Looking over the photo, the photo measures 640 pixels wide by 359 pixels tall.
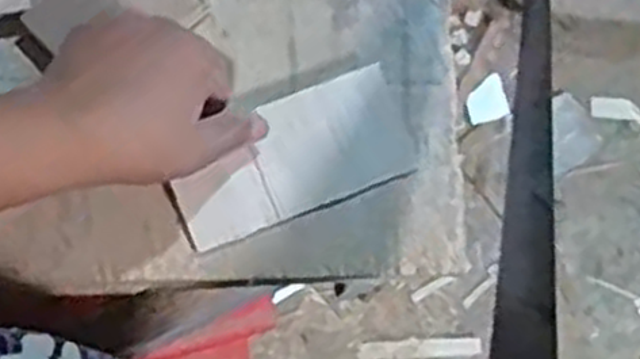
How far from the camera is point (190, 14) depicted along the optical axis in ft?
1.801

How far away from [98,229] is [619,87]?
3.006 ft

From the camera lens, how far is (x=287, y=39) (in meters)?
0.573

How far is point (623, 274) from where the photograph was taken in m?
1.258

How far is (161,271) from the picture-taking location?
54.4cm

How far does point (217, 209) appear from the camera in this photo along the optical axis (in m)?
0.547

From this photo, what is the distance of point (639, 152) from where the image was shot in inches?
50.49

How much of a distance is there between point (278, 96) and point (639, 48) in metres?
0.864

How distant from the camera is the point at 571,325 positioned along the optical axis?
1220 mm

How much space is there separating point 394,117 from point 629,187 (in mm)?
802

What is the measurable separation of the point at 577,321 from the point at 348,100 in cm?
76.2

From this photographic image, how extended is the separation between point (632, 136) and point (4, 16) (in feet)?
3.098

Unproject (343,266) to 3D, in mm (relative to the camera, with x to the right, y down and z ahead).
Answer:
(13, 49, 553)

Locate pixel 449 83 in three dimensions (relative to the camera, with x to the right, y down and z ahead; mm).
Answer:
(76, -57, 576)

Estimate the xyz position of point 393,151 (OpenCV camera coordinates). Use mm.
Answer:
(42, -16, 560)

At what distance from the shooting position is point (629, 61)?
1.292 m

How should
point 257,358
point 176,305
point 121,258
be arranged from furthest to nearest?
point 257,358, point 176,305, point 121,258

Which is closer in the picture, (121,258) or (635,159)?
(121,258)

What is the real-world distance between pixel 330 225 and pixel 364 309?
70.0 centimetres

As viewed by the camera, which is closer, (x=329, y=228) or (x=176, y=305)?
(x=329, y=228)

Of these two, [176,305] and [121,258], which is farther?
[176,305]

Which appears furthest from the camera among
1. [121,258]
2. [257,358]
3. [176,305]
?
[257,358]

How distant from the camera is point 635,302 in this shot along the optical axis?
4.095 ft
